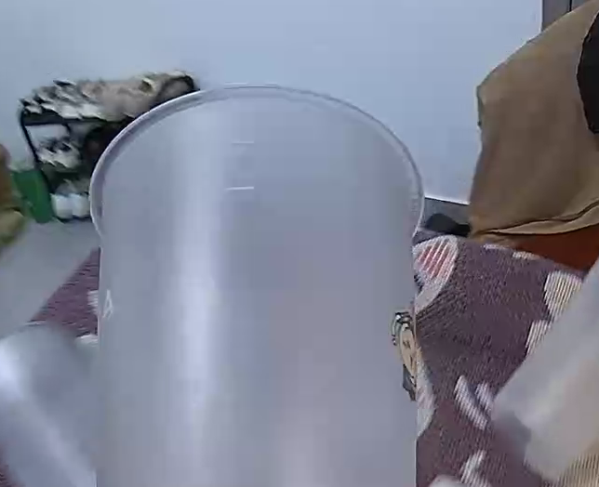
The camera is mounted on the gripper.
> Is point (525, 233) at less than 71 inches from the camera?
Yes
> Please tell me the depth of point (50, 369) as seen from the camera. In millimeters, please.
278
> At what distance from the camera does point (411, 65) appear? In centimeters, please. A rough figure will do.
156
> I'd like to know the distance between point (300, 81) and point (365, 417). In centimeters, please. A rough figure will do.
171
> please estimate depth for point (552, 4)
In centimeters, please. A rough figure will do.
129
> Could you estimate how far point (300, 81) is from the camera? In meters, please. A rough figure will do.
1.72
